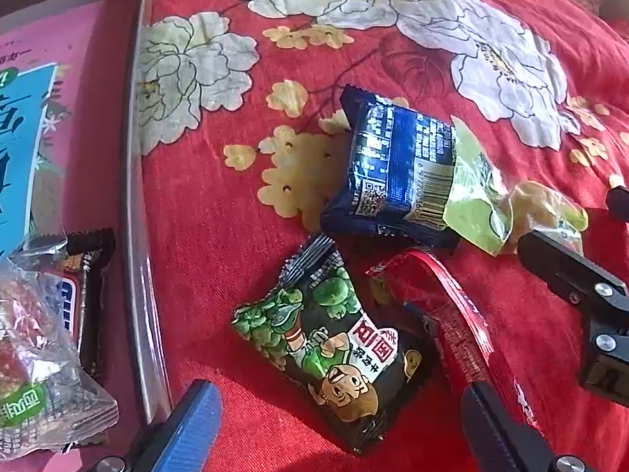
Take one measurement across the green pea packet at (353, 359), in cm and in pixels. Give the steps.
Physical size ≈ 6.7 cm
Edges: (278, 280), (400, 409)
Apparent size = √((400 - 278)² + (409 - 280)²) = 178 px
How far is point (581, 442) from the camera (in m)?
0.157
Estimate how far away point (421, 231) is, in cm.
16.1
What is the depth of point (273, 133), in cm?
17.4
